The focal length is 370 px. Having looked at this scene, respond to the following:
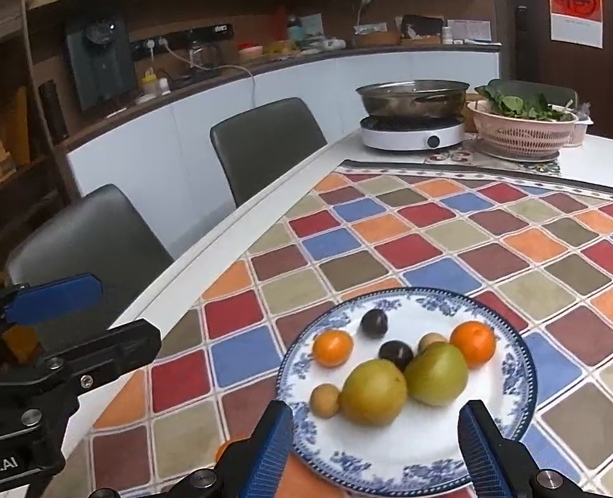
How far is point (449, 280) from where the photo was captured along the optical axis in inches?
15.04

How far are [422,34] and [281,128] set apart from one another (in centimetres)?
131.4

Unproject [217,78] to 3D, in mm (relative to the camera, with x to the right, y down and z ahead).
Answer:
(-343, -627, 1215)

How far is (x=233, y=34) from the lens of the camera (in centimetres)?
174.3

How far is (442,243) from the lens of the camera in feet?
1.458

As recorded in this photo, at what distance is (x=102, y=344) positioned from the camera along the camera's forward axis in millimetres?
119

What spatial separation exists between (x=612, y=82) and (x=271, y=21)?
6.855 ft

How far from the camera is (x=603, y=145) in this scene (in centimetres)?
73.7

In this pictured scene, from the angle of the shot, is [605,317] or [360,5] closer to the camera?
[605,317]

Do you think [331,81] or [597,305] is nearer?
[597,305]

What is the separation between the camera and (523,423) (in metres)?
0.203

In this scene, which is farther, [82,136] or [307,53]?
[307,53]

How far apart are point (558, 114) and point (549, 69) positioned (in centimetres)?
159.2

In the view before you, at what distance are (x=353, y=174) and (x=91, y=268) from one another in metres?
0.624

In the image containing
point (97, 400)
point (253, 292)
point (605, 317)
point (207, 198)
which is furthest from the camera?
point (207, 198)

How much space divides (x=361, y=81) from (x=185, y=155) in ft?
3.866

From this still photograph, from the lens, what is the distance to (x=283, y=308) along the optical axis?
0.402 metres

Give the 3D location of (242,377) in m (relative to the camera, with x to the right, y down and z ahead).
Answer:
(-0.064, 0.118, 0.328)

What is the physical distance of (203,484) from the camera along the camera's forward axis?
6.7 centimetres

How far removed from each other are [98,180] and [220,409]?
2.770ft

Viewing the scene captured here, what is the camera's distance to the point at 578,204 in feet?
1.574

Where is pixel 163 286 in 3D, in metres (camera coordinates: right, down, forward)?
(-0.213, 0.047, 0.510)

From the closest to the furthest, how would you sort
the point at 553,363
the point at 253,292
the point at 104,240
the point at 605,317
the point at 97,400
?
the point at 553,363
the point at 605,317
the point at 97,400
the point at 253,292
the point at 104,240
